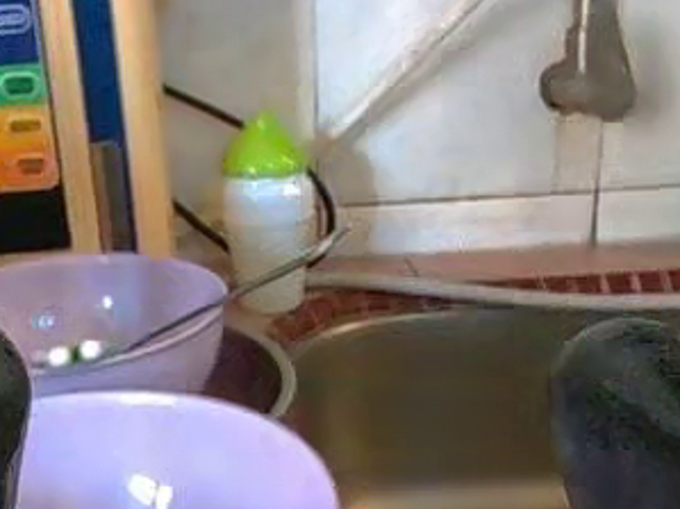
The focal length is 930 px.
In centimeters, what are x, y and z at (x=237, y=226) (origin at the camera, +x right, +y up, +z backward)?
(-6.0, 1.5, -52.3)

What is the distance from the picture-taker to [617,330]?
0.104m

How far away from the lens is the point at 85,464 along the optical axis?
280mm

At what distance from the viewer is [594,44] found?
1.872 ft

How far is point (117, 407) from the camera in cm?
29.0

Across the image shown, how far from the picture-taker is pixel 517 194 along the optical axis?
0.657 meters

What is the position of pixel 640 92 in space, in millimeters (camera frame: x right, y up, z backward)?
(198, 107, -652)

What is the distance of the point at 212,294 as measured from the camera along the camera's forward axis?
406 millimetres

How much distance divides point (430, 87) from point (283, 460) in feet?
1.349

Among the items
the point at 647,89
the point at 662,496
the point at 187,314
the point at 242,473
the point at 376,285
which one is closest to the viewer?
the point at 662,496

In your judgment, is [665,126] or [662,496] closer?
[662,496]

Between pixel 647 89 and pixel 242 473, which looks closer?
pixel 242 473

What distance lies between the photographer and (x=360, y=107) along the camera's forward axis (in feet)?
2.033

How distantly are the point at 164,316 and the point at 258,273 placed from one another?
12.5 cm

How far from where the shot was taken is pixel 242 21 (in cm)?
59.9

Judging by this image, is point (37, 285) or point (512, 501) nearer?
point (37, 285)

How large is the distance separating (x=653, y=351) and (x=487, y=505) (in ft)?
1.699

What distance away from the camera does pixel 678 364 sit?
3.68 inches

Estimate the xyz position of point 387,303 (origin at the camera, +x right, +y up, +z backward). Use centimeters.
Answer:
(2.8, -3.2, -57.4)

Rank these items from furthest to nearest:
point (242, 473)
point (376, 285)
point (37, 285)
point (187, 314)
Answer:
point (376, 285)
point (37, 285)
point (187, 314)
point (242, 473)

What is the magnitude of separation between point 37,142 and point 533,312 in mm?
312

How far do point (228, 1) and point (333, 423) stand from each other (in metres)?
0.276

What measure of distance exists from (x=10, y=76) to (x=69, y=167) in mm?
50
